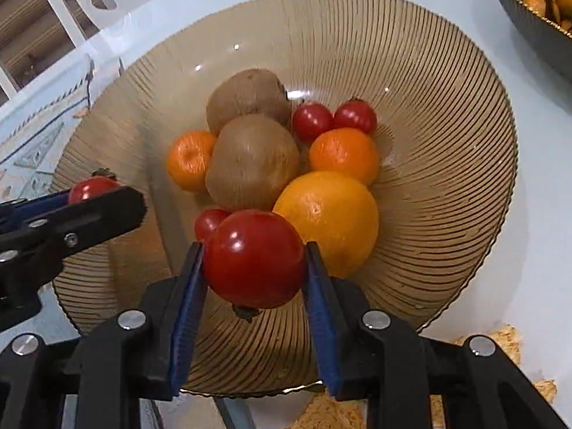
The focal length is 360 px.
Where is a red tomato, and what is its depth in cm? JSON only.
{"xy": [252, 256], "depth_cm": 10.0}
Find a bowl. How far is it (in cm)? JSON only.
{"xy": [333, 44], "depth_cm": 25.3}
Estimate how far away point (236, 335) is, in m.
0.16
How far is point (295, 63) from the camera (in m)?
0.27
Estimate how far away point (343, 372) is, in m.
0.07
